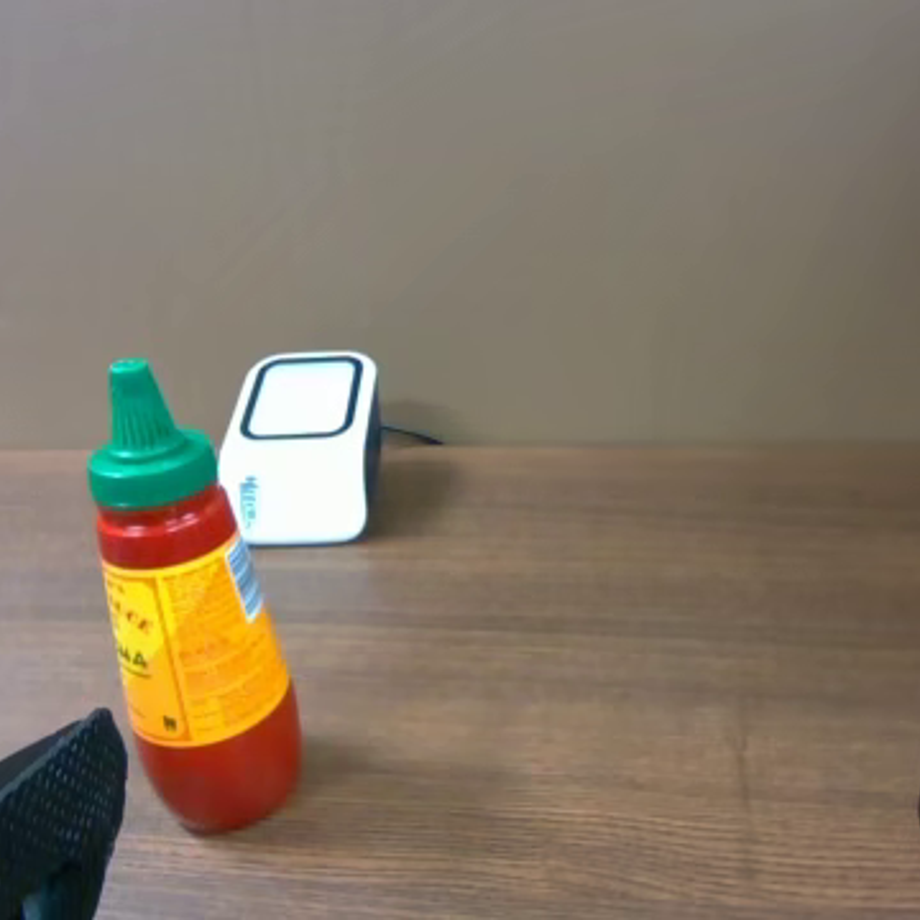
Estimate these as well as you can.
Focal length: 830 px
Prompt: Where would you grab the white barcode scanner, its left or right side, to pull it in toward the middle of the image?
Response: right

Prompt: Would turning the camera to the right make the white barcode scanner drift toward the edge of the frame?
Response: yes

